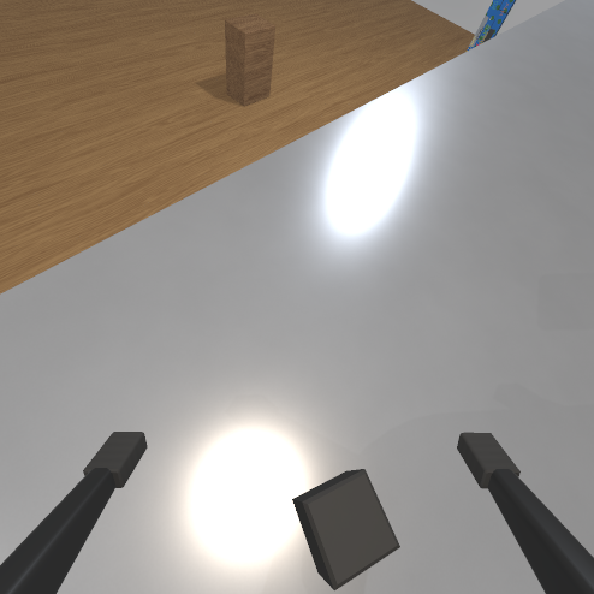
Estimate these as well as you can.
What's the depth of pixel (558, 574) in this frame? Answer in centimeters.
about 6cm

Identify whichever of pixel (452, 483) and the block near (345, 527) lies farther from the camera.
pixel (452, 483)

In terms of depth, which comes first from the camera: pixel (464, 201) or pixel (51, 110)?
pixel (464, 201)

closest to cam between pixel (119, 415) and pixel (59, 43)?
pixel (119, 415)

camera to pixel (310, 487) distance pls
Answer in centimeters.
about 13cm

